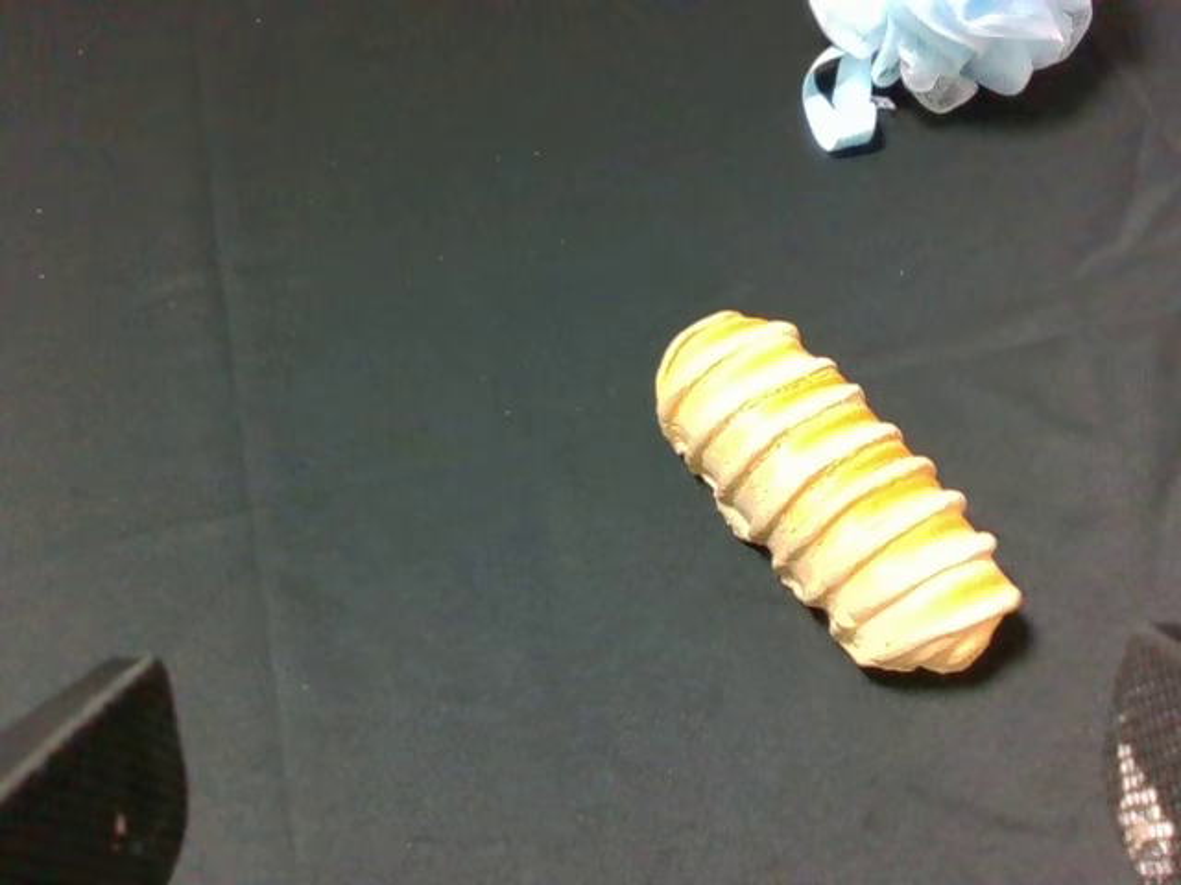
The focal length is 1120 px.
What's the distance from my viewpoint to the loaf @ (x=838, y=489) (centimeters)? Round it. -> 36 centimeters
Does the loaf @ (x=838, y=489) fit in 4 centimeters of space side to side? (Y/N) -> N
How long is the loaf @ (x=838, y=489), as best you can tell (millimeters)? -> 146 millimeters
